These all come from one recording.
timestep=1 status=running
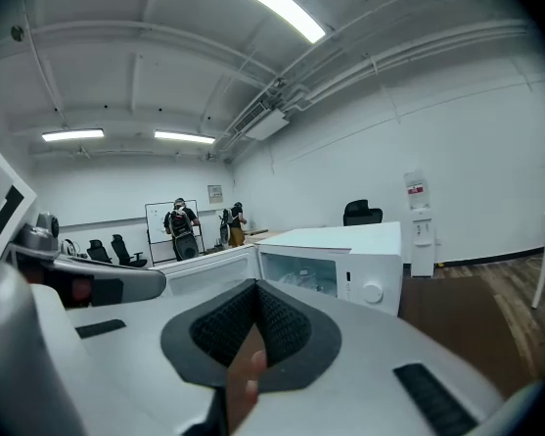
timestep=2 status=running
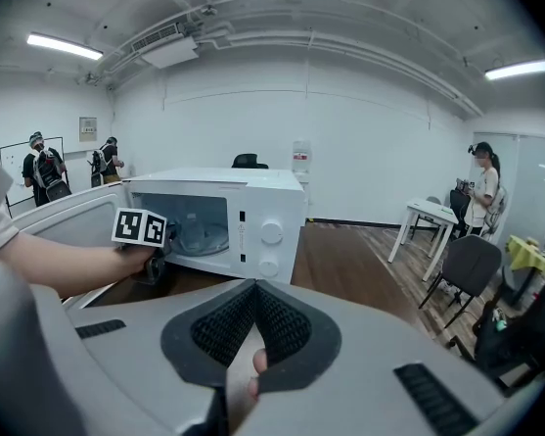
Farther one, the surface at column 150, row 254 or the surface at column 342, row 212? The surface at column 342, row 212
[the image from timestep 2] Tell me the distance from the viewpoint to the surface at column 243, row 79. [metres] 1.81 meters
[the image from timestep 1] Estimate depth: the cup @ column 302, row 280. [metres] 0.47 meters
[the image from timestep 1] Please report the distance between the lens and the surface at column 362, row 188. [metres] 2.13 meters
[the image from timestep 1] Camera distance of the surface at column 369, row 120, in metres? 1.83 meters
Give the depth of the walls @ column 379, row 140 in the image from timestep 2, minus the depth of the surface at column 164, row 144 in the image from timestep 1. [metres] -0.88 meters
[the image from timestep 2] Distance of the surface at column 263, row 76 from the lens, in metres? 1.78 meters
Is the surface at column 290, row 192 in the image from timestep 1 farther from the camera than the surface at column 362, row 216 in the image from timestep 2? Yes
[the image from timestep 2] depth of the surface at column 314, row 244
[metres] 0.56 meters
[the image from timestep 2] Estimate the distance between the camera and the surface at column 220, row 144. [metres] 2.24 meters
